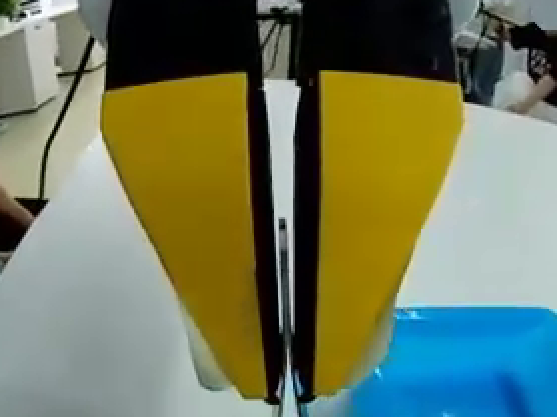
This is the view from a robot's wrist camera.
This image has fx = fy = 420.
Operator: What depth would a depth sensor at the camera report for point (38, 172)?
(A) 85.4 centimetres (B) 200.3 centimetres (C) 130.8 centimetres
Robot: B
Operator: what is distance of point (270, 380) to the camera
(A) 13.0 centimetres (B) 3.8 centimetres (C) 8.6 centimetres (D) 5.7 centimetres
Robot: D
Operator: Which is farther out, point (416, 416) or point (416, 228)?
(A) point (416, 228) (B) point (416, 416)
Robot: B
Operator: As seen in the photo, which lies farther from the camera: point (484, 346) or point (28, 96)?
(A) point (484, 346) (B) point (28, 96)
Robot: B
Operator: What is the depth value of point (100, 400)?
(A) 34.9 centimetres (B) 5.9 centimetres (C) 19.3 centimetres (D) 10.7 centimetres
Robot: C
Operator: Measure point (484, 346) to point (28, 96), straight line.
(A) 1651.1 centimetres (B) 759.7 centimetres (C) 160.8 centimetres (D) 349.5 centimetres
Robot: D
